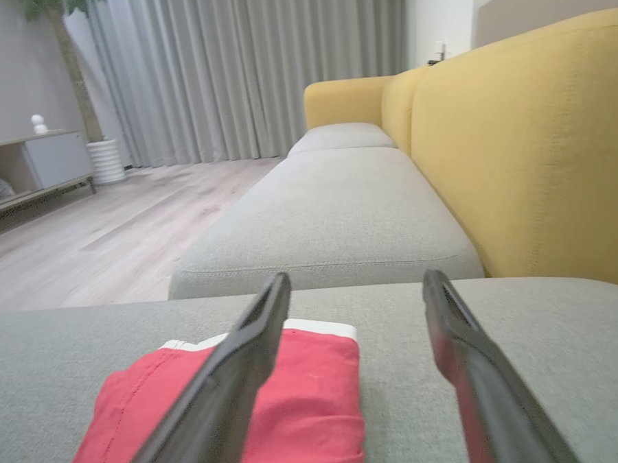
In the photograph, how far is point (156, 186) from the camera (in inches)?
113.16

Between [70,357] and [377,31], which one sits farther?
[377,31]

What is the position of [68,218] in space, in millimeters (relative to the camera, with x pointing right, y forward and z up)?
(-1486, 2282, 76)

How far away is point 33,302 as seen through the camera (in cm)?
128.8

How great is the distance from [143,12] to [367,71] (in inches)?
82.16

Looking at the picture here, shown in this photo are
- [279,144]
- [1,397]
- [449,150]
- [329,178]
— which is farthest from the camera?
[279,144]

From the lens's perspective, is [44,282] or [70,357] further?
[44,282]

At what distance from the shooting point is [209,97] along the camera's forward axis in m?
3.517

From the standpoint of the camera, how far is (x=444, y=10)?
1851mm

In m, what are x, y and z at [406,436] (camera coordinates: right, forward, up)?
(0.063, 0.205, -0.134)

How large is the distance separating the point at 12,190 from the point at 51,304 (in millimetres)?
1623

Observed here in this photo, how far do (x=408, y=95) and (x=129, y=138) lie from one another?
320.6 centimetres

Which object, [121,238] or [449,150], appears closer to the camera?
[449,150]

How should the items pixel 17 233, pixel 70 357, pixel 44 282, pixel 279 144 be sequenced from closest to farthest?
pixel 70 357 < pixel 44 282 < pixel 17 233 < pixel 279 144

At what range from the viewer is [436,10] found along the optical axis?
2026 millimetres

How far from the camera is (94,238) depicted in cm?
186.6

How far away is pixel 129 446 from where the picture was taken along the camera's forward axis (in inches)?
7.50

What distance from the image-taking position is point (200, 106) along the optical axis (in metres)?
3.558

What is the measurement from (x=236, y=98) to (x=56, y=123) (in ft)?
4.850

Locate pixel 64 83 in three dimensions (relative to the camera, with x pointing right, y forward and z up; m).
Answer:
(-2.005, 3.079, 1.221)

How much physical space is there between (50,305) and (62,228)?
1.028 meters

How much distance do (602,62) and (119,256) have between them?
68.07 inches

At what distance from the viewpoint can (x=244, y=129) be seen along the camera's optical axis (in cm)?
358.6
